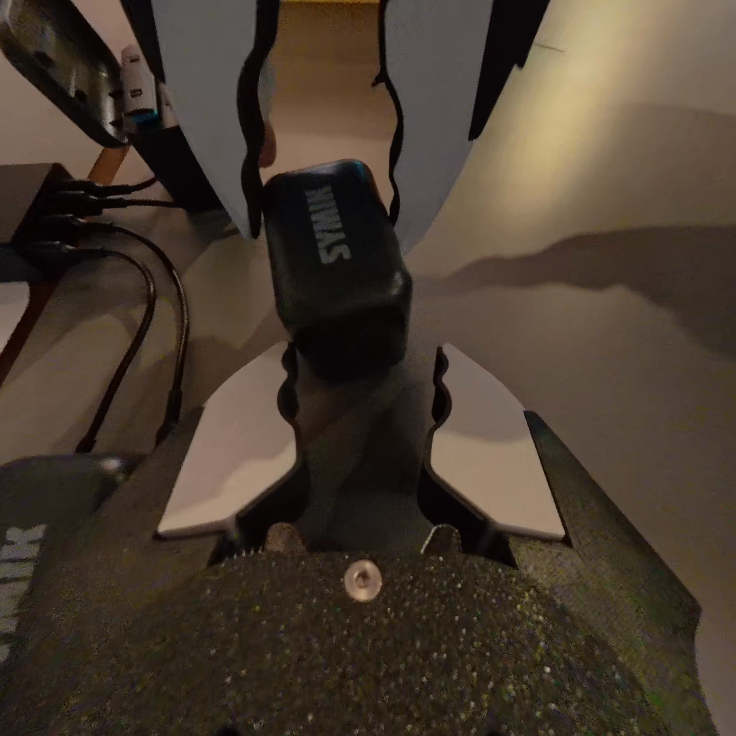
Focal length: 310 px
camera to the black battery at pixel <338, 271> distance pls
Measure in inches.
Answer: Around 4.1in
Let me know the depth of the dark grey block at pixel <32, 207>. Measure in inches.
Answer: Around 6.6in
So how far away from us is the surface at <300, 121> in this picture? Measure in inches.
Answer: Around 8.8in
Find the distance between the surface at <558, 362> and the camera. Measure in inches.
Answer: Around 6.1in
How far is the surface at <193, 512> from me, looking through this camera? Measure in inches.
Answer: Around 2.4in
